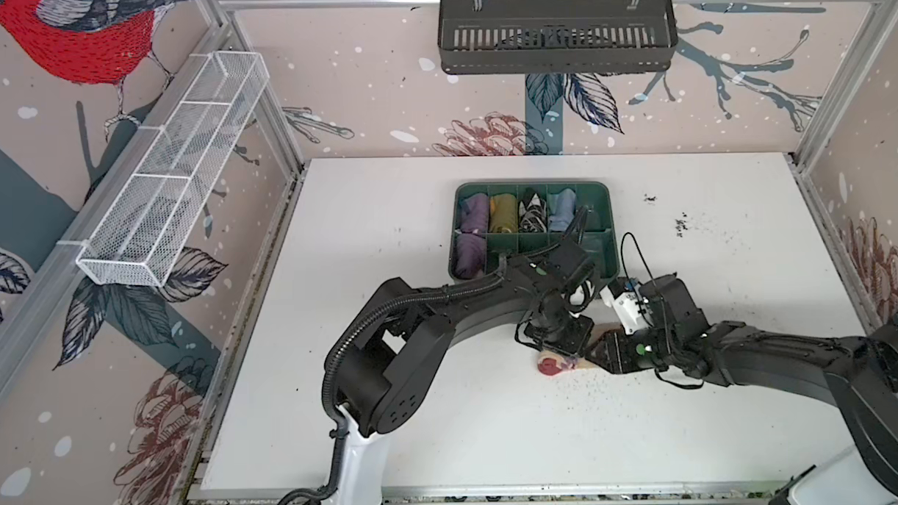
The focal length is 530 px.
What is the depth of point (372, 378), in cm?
51.1
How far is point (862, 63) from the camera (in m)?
1.048
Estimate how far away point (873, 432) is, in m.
0.460
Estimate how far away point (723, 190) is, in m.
1.178
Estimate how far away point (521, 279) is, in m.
0.688
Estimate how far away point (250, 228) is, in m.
1.152
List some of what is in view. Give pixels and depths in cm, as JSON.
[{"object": "purple striped sock", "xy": [469, 250], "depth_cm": 98.0}, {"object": "black hanging wire basket", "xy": [632, 39], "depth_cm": 94.4}, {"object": "rolled purple sock", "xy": [473, 209], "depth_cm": 106.0}]
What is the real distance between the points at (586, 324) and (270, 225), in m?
0.757
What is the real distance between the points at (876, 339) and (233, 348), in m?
1.008
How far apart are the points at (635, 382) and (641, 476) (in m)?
0.143
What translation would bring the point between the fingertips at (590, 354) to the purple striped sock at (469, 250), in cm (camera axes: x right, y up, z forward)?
-21.1, 16.9, 8.0
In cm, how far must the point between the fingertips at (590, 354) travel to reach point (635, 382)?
8.8
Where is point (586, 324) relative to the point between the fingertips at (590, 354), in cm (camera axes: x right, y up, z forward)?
-1.5, 6.6, -7.0
